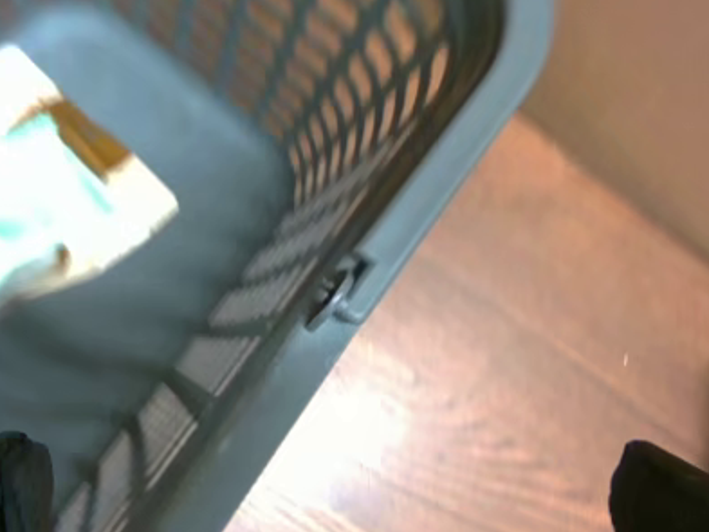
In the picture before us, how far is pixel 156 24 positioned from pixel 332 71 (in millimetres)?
148

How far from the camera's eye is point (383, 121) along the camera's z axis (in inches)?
12.14

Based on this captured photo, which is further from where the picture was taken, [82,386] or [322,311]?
[82,386]

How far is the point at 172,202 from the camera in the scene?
41.0cm

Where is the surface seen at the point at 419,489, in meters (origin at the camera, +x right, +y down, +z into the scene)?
(0.050, 0.174, 0.459)

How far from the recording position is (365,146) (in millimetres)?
318

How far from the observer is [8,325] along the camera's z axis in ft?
1.194

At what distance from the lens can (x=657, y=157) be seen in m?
0.523

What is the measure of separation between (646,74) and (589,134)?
0.093m

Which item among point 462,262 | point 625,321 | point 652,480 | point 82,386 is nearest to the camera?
point 652,480

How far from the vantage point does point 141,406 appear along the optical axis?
380 millimetres

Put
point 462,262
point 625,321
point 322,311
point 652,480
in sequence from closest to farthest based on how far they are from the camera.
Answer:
point 652,480 < point 322,311 < point 462,262 < point 625,321

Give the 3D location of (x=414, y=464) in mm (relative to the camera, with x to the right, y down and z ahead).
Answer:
(46, 155, 461)

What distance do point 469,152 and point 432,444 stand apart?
0.331 metres

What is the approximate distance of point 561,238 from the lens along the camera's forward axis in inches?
21.24

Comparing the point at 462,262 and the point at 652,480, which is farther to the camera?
the point at 462,262

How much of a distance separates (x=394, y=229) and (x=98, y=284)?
27.7 centimetres

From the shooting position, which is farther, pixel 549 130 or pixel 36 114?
pixel 549 130

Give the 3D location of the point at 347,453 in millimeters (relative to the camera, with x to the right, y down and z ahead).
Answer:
(-6, 142, 447)

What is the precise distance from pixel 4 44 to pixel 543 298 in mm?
464

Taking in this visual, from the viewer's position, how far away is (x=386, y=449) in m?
0.457

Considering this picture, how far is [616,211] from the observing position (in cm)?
56.3

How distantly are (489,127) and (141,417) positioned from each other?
0.927 feet
